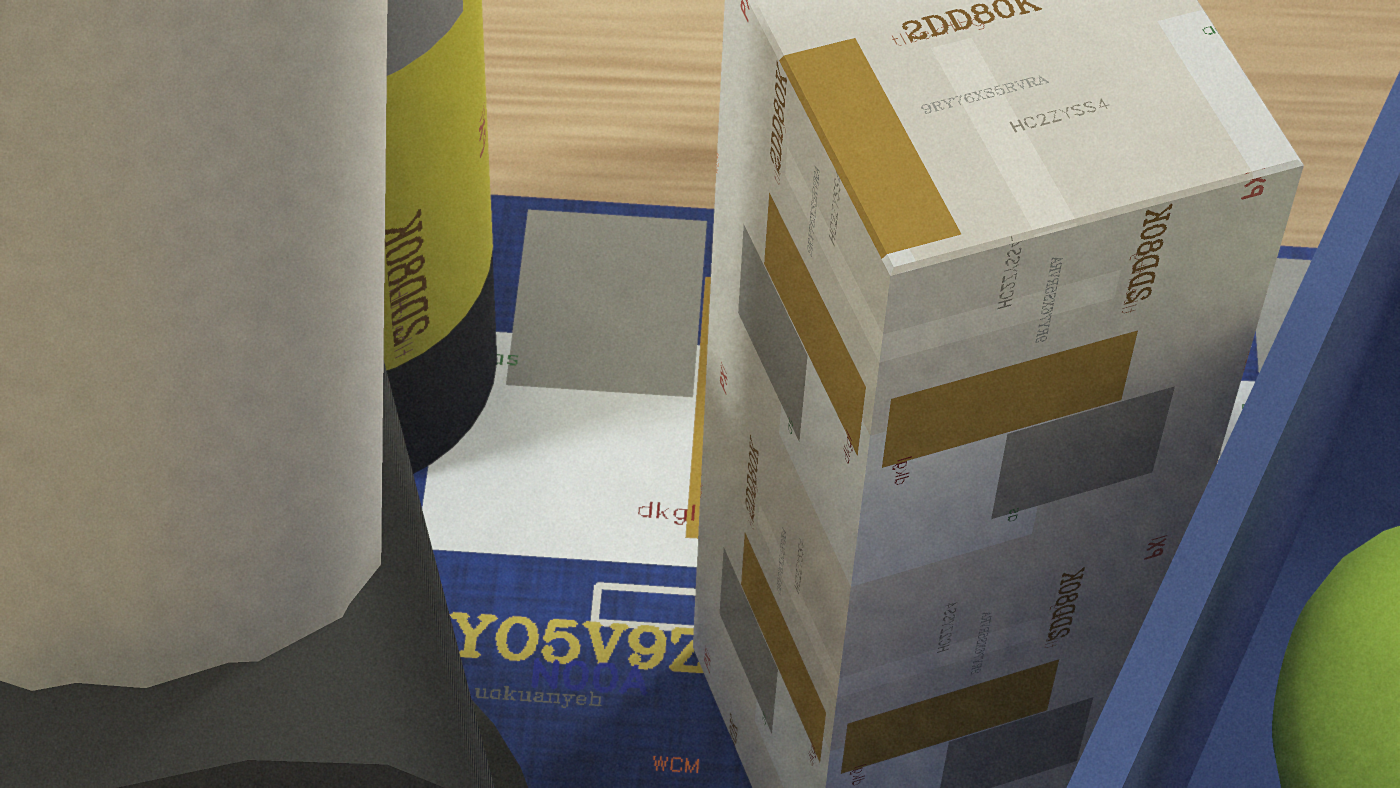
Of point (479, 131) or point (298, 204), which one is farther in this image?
point (479, 131)

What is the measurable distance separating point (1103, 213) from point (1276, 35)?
32.7 centimetres

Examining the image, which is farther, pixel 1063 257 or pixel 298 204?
pixel 1063 257

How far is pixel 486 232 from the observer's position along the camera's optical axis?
0.612 m

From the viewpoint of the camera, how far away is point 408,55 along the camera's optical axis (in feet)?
1.769

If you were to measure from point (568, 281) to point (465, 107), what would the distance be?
0.109m

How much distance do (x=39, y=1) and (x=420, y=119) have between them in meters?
0.246

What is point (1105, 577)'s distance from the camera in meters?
0.508

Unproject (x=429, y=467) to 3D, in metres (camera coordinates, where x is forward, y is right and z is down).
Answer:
(0.640, -0.060, 0.016)

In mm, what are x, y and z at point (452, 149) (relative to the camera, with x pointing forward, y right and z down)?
(572, -49, -48)

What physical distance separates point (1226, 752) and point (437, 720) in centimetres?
22.2

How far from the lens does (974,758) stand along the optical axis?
0.545 m

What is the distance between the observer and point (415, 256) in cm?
58.3

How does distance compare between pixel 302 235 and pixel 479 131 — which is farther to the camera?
pixel 479 131

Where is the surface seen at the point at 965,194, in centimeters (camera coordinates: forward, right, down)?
(42.4, 3.9, -2.9)

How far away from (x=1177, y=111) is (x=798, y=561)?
4.57 inches

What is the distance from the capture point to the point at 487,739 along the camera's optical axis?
559 millimetres

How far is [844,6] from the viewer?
447 mm

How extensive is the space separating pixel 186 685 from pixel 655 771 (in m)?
0.193

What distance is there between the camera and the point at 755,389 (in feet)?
1.659

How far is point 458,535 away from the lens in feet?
2.065

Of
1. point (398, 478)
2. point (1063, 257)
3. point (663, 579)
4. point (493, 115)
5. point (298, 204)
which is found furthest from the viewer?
point (493, 115)

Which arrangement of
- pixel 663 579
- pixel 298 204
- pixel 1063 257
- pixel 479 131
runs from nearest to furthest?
pixel 298 204
pixel 1063 257
pixel 479 131
pixel 663 579
